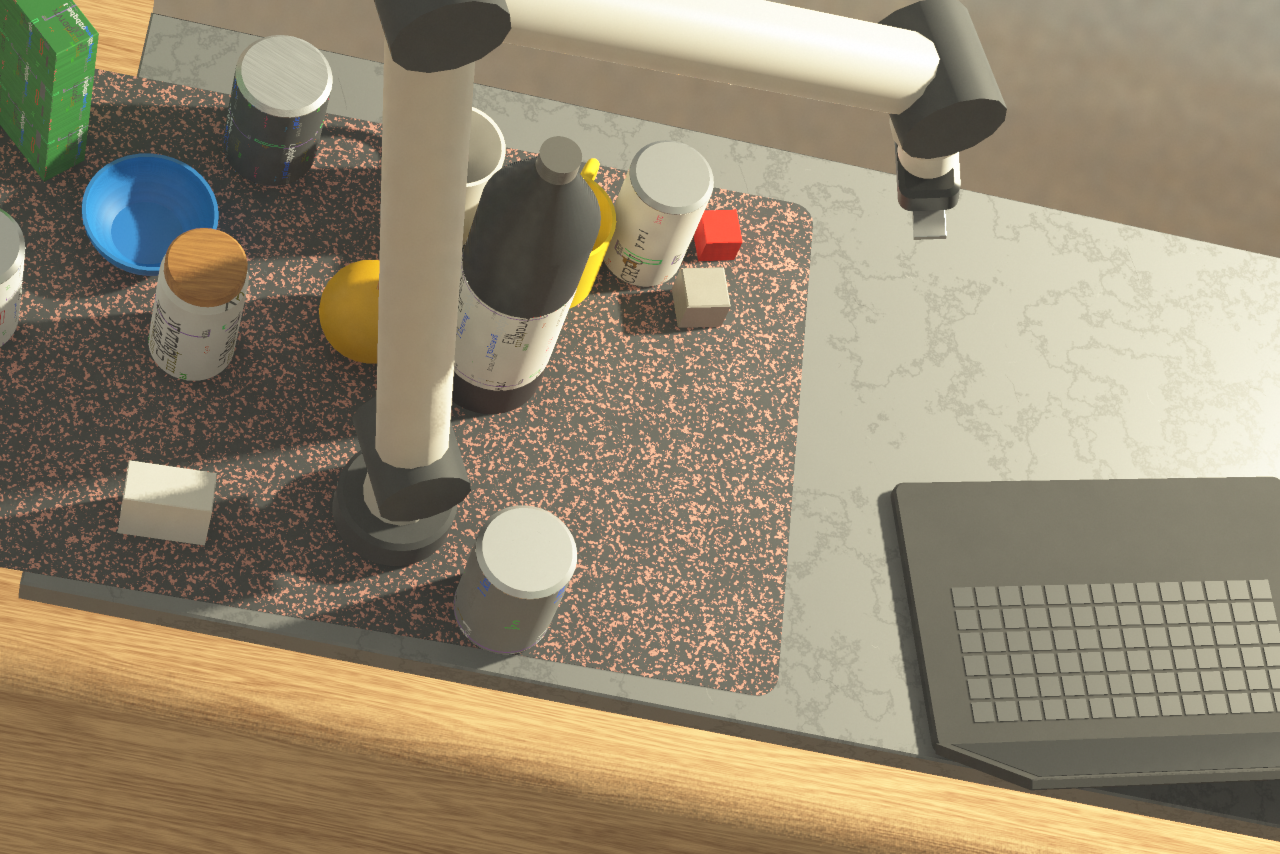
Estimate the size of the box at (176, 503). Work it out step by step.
Real span ≈ 6.4 cm
Edge pixels: (123, 496), (211, 509)
Span in the image = √((211 - 123)² + (509 - 496)²) = 89 px
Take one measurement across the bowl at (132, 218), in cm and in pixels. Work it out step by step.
Real span ≈ 9.7 cm
Edge pixels: (97, 248), (194, 169)
Span in the image = √((194 - 97)² + (248 - 169)²) = 125 px
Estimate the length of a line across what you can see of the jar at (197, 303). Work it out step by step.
Real span ≈ 6.4 cm
Edge pixels: (155, 295), (241, 312)
Span in the image = √((241 - 155)² + (312 - 295)²) = 88 px
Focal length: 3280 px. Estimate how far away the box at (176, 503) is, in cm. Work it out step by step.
Distance = focal length × real span / span in the image = 3280 × 6.4 / 89 = 235.9 cm
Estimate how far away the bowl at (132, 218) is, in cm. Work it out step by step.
Distance = focal length × real span / span in the image = 3280 × 9.7 / 125 = 254.5 cm
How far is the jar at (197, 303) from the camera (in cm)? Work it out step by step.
Distance = focal length × real span / span in the image = 3280 × 6.4 / 88 = 238.5 cm
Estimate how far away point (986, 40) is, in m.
2.79
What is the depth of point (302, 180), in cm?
258.0
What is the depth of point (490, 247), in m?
2.33
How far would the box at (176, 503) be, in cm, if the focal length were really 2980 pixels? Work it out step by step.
Distance = focal length × real span / span in the image = 2980 × 6.4 / 89 = 214.3 cm
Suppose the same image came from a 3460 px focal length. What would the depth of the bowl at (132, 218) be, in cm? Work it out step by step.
Distance = focal length × real span / span in the image = 3460 × 9.7 / 125 = 268.5 cm
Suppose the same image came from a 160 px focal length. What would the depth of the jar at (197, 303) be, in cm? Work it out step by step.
Distance = focal length × real span / span in the image = 160 × 6.4 / 88 = 11.6 cm
